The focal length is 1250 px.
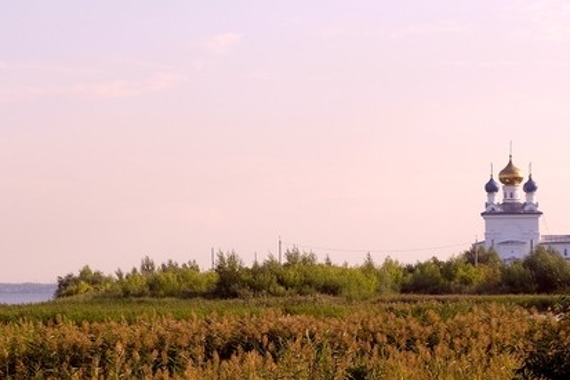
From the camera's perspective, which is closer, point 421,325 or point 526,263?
point 421,325

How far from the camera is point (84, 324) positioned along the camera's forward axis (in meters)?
34.8

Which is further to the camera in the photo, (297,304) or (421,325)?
(297,304)

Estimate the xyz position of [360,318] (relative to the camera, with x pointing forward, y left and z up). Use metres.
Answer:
(36.78, -2.23, -3.78)

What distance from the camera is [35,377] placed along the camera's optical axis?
17.8 m

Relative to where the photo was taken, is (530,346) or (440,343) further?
(440,343)

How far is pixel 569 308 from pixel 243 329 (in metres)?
16.0

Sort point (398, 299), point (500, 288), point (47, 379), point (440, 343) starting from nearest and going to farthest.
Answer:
point (47, 379) → point (440, 343) → point (398, 299) → point (500, 288)

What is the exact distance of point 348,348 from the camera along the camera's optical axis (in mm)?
26956

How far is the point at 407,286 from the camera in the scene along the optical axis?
71.3 m

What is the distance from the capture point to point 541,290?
6933 centimetres

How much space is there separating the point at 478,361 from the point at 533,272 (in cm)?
4960

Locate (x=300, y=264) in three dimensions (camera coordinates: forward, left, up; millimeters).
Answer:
(63965, -777, -3821)

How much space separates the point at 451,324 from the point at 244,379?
509 inches

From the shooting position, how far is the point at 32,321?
37126mm

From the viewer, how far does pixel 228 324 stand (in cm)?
3417

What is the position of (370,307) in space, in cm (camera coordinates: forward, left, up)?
(4574, -313, -429)

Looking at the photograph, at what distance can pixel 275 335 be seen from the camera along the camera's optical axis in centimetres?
3410

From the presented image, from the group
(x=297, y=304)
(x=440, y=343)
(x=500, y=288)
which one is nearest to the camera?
(x=440, y=343)

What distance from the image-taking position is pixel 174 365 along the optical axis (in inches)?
1174

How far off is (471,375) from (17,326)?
18036mm

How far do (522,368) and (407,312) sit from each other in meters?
23.7

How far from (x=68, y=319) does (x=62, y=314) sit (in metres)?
2.19
